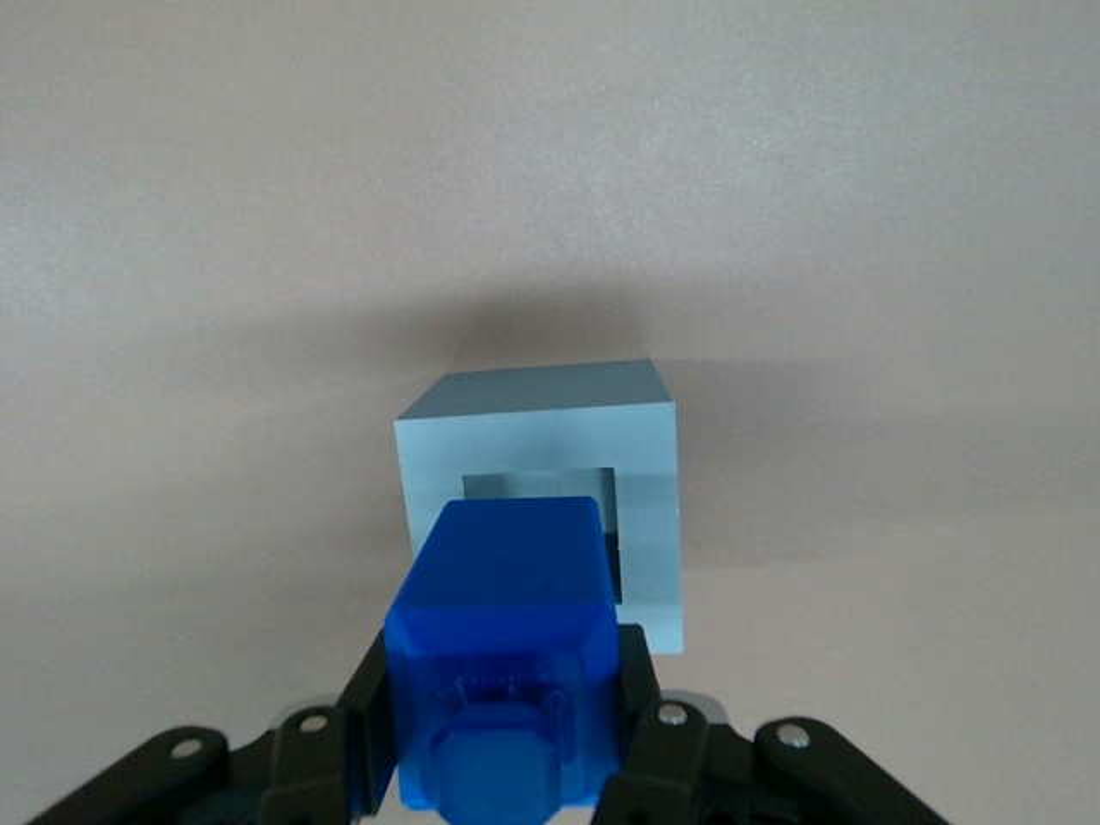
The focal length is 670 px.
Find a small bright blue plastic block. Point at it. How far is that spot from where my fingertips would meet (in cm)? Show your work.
Where the fingertips would meet: pixel (516, 641), depth ≈ 15.5 cm
Small bright blue plastic block: pixel (502, 628), depth ≈ 12.8 cm
Forward = object depth − fingertip depth = 12.8 − 15.5 = -2.7 cm
Right of the fingertips ≈ -0.1 cm
Down from the fingertips ≈ -1.2 cm
Straight-line distance = √(forward² + right² + down²) = √((-2.7)² + (-0.1)² + (-1.2)²) = 3.0 cm
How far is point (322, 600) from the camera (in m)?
0.321
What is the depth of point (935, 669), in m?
0.318
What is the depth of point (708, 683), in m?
0.324
